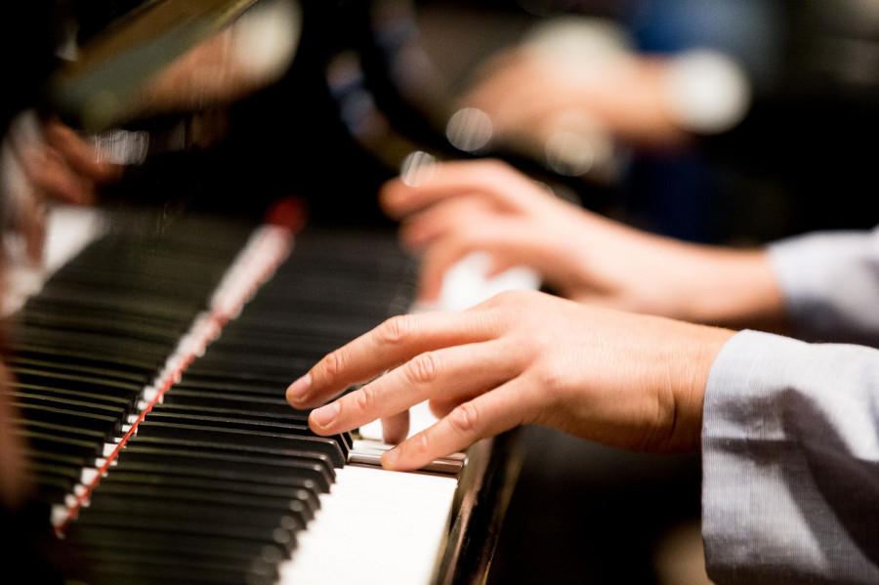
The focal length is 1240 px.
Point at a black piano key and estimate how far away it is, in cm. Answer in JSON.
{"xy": [186, 527], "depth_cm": 51.0}
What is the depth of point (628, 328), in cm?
59.7
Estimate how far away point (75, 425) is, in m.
0.552
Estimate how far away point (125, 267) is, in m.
0.652
